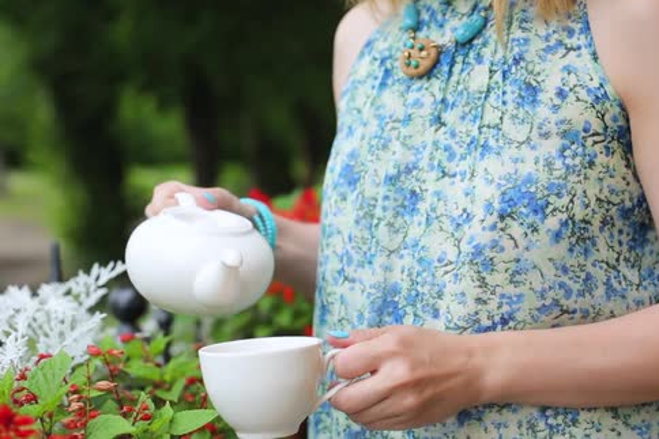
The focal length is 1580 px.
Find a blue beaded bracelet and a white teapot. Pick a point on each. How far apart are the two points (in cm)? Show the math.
Blue beaded bracelet: at (263, 220), depth ≈ 147.7 cm
White teapot: at (199, 260), depth ≈ 125.5 cm
Offset in the image plane ≈ 4.4 cm
Depth offset = 147.7 - 125.5 = 22.2 cm
Total distance = √(offset in the image plane² + depth offset²) = √(4.4² + 22.2²) = 22.6 cm
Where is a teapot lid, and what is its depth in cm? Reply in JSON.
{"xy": [206, 218], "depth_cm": 128.1}
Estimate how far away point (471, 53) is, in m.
1.36
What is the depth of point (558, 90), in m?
1.30
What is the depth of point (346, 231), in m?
1.41
